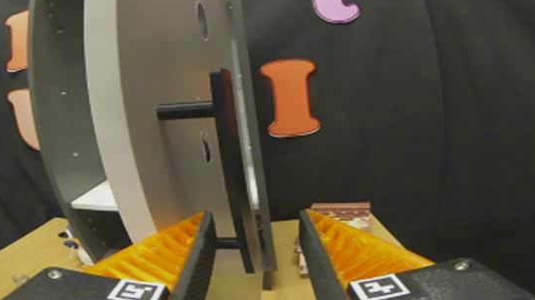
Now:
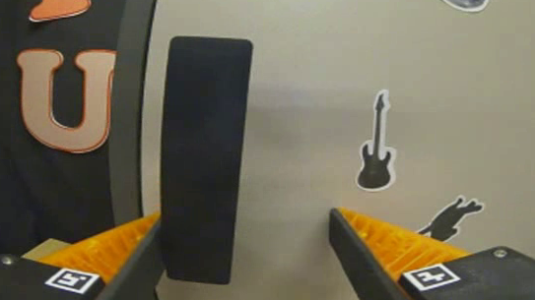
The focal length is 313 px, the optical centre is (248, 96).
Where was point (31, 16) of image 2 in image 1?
[8, 68]
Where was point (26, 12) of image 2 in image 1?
[3, 65]
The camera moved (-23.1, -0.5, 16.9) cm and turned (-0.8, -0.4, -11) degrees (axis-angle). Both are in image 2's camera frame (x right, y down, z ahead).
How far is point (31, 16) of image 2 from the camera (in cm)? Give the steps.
In image 1: (8, 68)
Lens distortion: too large to triangulate
Depth ≈ 81.7 cm
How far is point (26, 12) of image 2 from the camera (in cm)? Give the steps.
In image 1: (3, 65)
Lens distortion: too large to triangulate
Depth ≈ 81.9 cm
